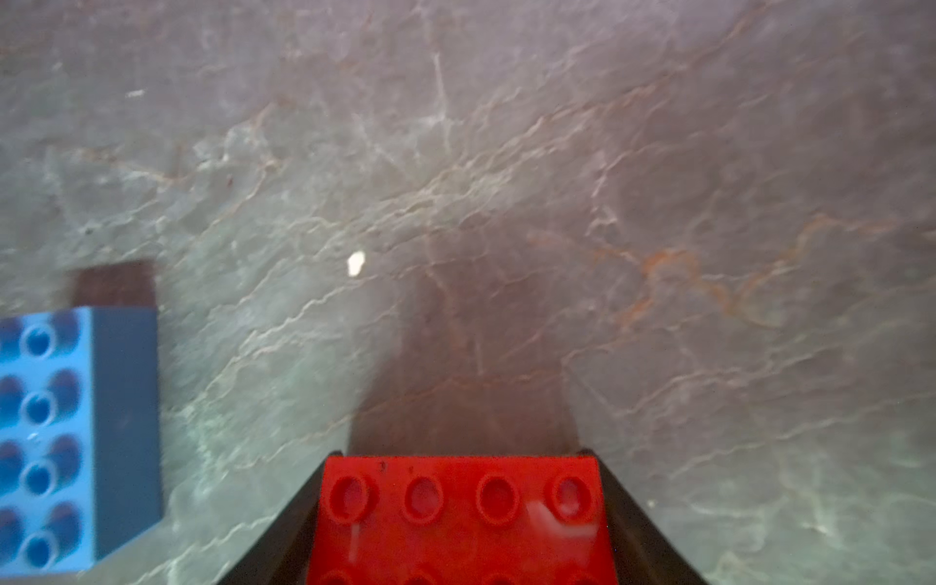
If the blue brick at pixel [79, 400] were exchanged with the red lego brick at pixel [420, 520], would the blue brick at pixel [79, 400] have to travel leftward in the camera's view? No.
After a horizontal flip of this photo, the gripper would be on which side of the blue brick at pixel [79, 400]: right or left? Left.
